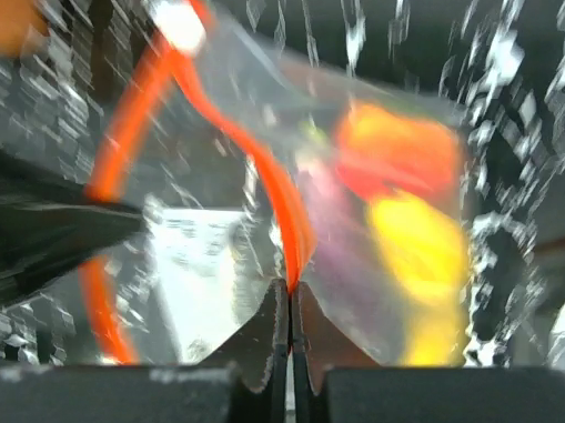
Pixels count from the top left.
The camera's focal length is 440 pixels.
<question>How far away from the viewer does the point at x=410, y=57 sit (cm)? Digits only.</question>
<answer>38.4</answer>
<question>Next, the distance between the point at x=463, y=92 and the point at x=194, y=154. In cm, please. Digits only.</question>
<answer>25.4</answer>
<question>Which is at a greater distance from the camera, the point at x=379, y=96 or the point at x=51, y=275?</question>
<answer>point at x=379, y=96</answer>
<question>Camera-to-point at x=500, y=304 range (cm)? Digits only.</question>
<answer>37.3</answer>
